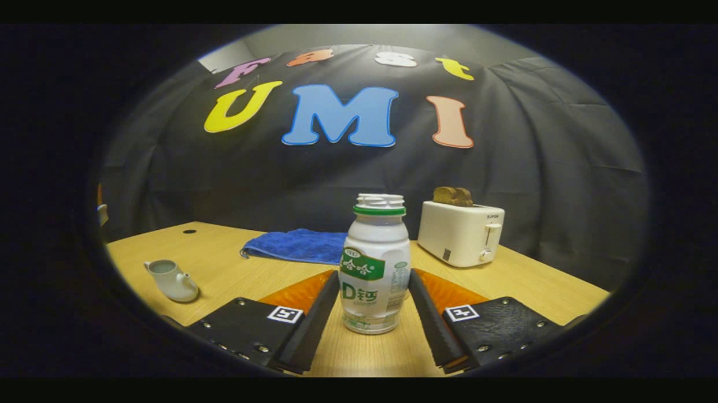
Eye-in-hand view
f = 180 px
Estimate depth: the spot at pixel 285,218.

approx. 21.4 inches

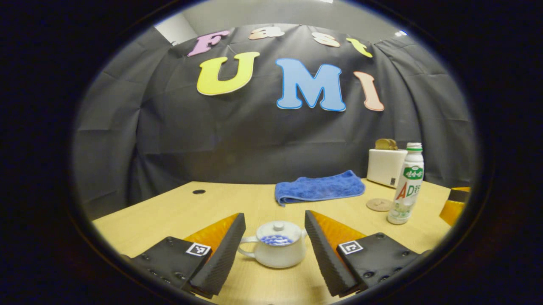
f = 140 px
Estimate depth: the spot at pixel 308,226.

approx. 4.8 inches

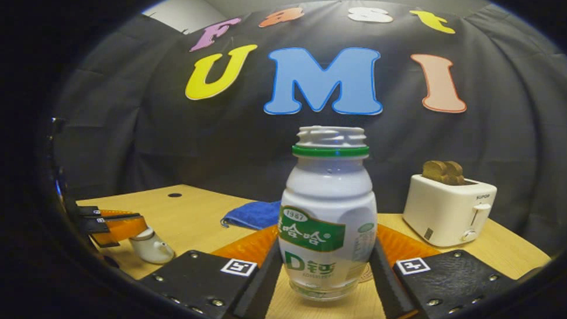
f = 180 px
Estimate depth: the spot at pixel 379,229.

approx. 4.5 inches

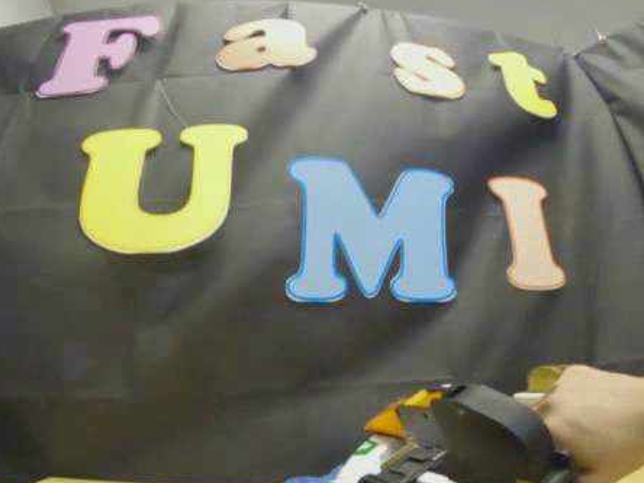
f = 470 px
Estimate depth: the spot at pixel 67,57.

approx. 39.2 inches

